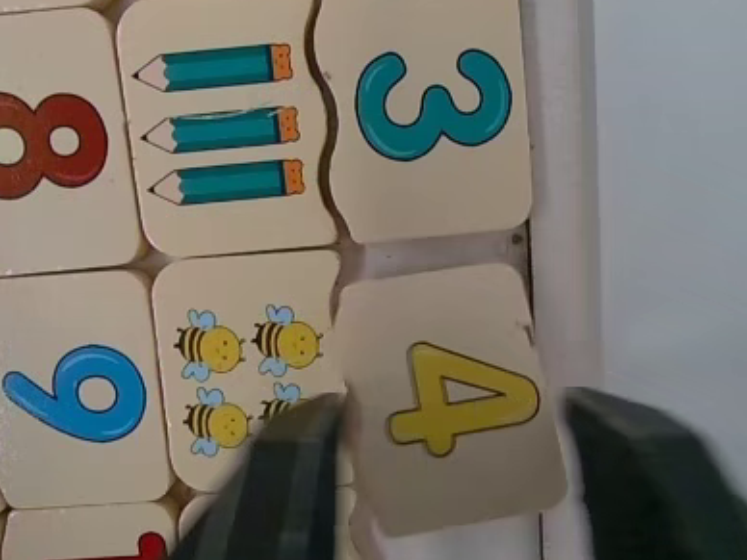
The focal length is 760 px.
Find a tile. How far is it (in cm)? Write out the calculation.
Position in the image: (224, 102)
Edge pixels: (129, 131), (327, 113)
Size in the image = sqrt((327 - 129)^2 + (131 - 113)^2) = 199 px
Actual size: about 2.8 cm
Depth = focal length * actual size / size in the image = 760 * 2.8 / 199 = 10.7 cm
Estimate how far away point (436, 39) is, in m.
0.102
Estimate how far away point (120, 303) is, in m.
0.111
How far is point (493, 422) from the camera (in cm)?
9.9
